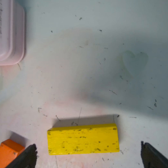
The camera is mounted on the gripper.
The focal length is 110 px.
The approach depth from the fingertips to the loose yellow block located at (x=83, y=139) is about 0.033 m.
